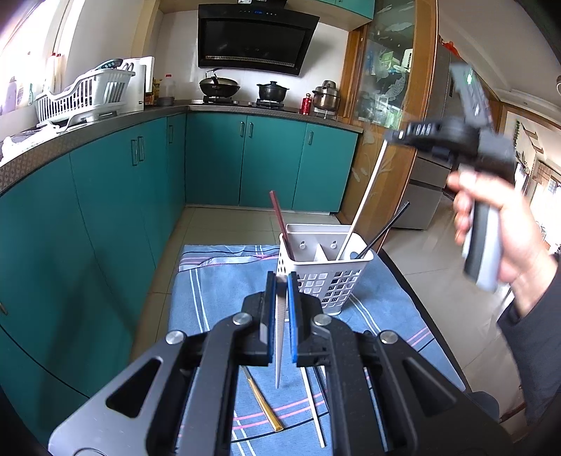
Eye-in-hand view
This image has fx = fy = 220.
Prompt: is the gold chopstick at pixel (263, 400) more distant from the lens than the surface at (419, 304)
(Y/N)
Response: N

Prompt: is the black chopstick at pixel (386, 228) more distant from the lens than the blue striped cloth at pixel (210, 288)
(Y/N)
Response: N

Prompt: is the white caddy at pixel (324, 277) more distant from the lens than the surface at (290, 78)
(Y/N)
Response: N

